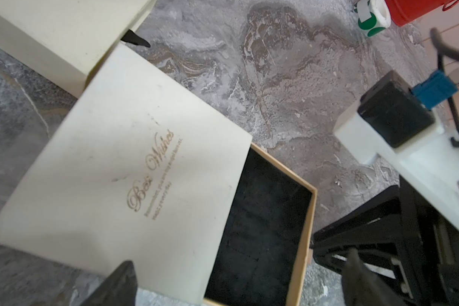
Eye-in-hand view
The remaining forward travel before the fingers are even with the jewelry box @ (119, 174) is 0.029 m.
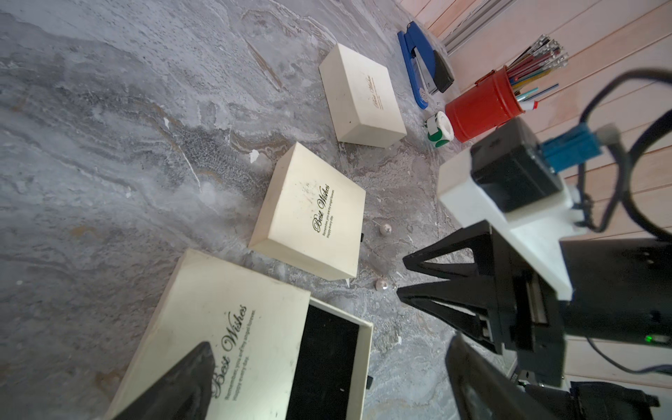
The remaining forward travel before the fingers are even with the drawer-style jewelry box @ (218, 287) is 0.032 m.
